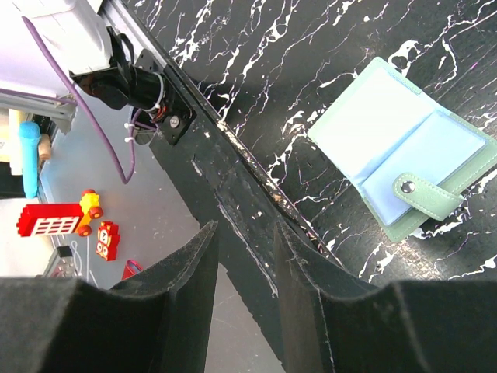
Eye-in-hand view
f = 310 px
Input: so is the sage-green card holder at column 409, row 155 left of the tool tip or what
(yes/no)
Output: no
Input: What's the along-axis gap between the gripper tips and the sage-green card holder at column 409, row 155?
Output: 11 centimetres
